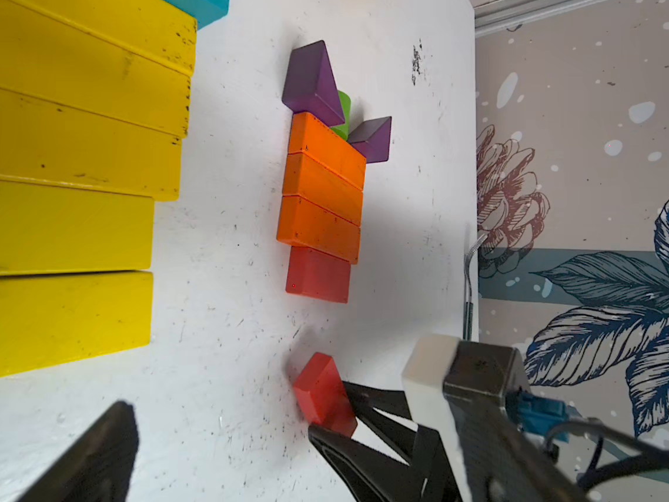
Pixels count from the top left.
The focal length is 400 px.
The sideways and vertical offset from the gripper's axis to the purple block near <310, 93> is 0.008 m right and 0.023 m up.
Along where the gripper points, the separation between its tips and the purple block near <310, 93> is 0.204 m.
